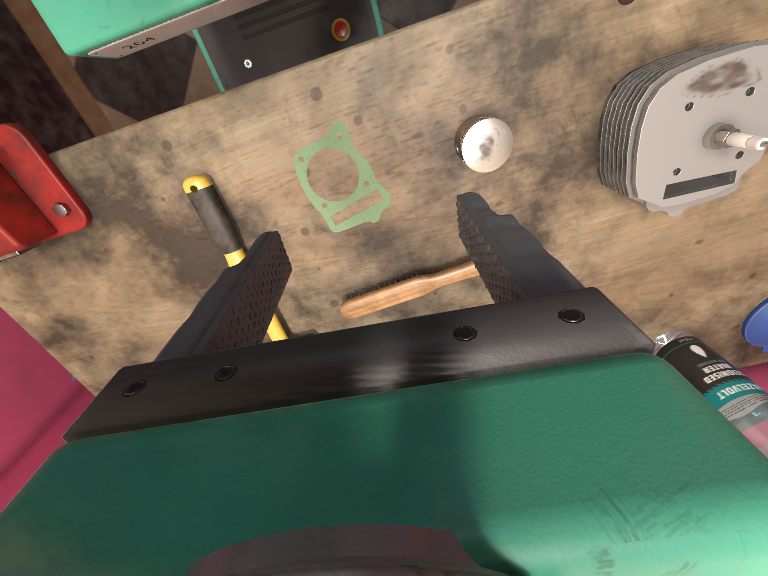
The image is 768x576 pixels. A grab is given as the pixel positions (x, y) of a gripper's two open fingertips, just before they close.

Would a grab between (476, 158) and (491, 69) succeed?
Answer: No

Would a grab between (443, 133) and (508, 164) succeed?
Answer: Yes

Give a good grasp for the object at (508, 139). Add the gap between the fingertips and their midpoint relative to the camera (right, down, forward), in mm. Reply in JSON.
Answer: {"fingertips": [[461, 172], [500, 109]], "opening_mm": 77, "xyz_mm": [111, -168, 401]}

